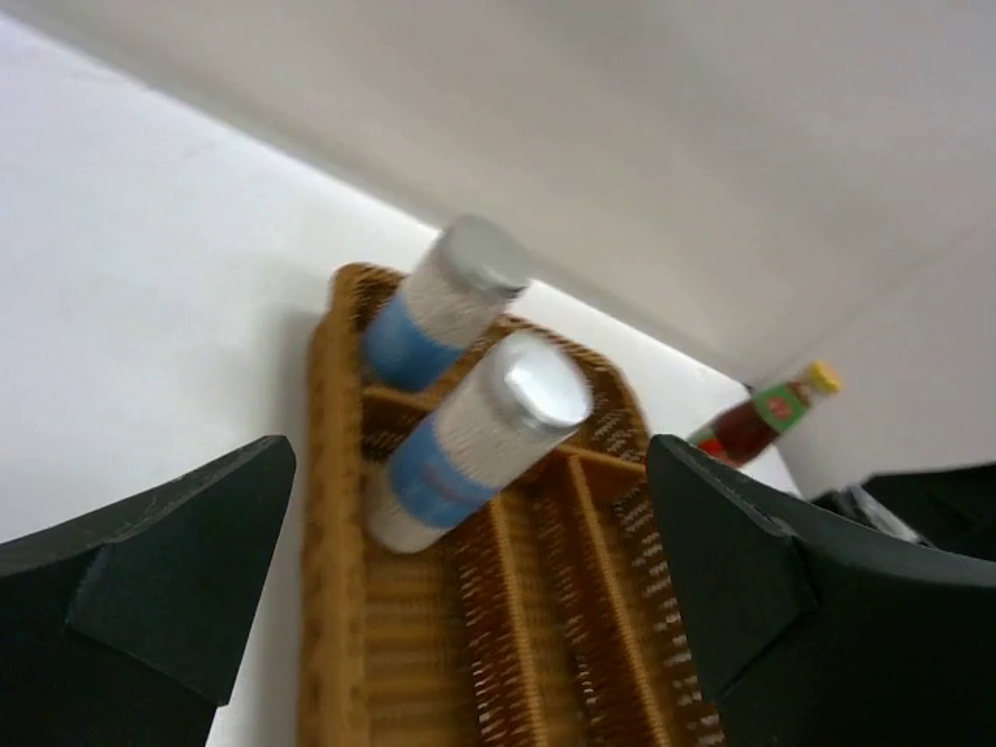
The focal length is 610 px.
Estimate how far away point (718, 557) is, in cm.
10.4
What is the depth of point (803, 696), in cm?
7.6
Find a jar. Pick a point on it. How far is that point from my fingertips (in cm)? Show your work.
Where the fingertips would meet: at (467, 450), depth ≈ 14.9 cm
Jar: at (523, 397), depth ≈ 28.2 cm
Ahead = object depth - fingertip depth = 28.2 - 14.9 = 13.3 cm
Right of the fingertips ≈ 2.2 cm
Down from the fingertips ≈ -1.0 cm
Distance = sqrt(ahead^2 + right^2 + down^2) = sqrt(13.3^2 + 2.2^2 + (-1.0)^2) = 13.5 cm
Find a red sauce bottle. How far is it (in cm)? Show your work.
Pixel: (741, 431)
Edges: (753, 396), (780, 434)
Apparent span = sqrt((780 - 753)^2 + (434 - 396)^2) = 47 px
Physical span ≈ 4.0 cm
Depth = focal length * physical span / apparent span = 610 * 4.0 / 47 = 51.9 cm
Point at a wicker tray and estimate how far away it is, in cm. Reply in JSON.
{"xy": [458, 673], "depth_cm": 34.0}
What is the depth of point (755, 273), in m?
0.793
